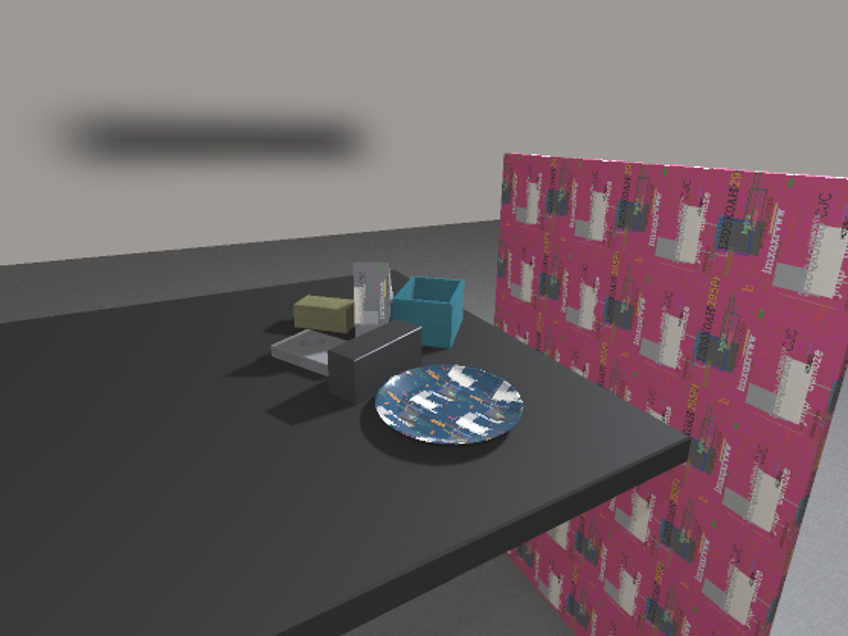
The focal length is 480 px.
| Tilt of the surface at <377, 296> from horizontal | 90 degrees |
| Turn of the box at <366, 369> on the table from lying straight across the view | 53 degrees |
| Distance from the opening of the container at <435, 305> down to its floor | 6 cm |
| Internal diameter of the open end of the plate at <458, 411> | 15 cm |
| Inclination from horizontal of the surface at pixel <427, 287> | 90 degrees |
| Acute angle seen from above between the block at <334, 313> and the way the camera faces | 76 degrees |
